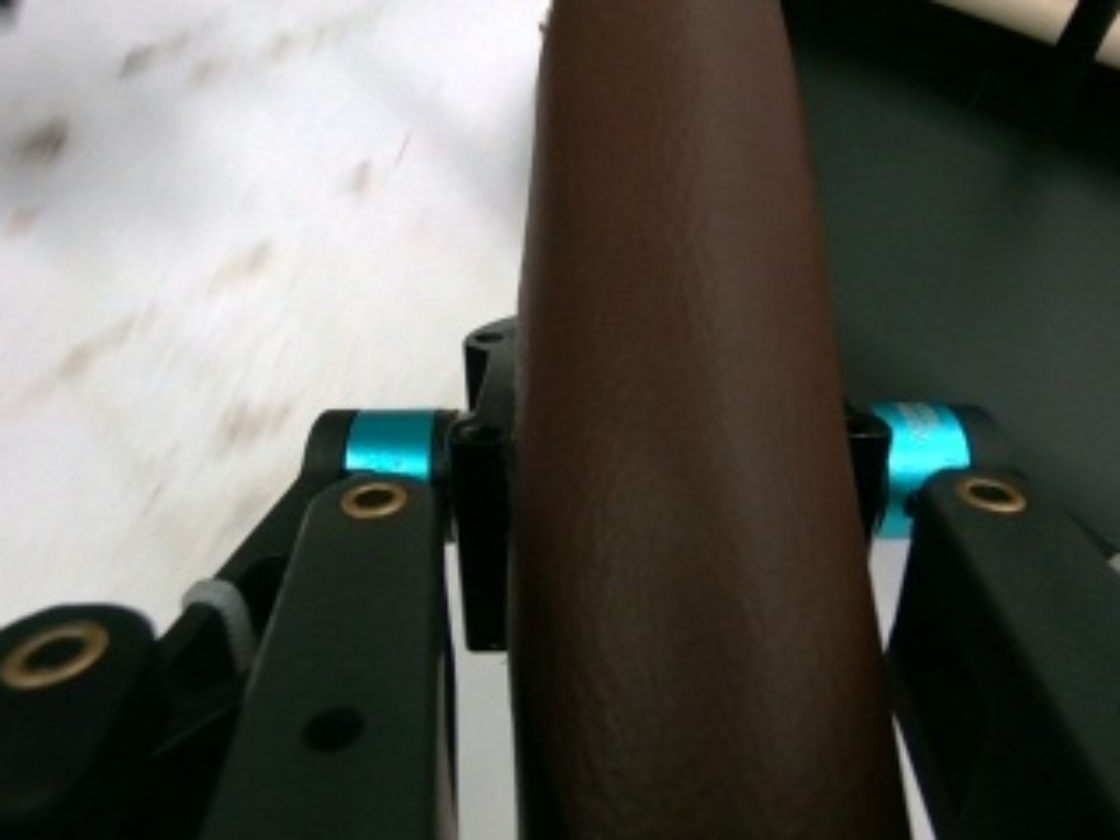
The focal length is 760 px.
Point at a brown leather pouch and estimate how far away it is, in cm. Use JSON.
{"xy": [705, 729], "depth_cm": 6.3}
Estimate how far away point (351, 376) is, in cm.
22.9
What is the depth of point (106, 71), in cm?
35.7
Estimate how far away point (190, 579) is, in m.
0.195
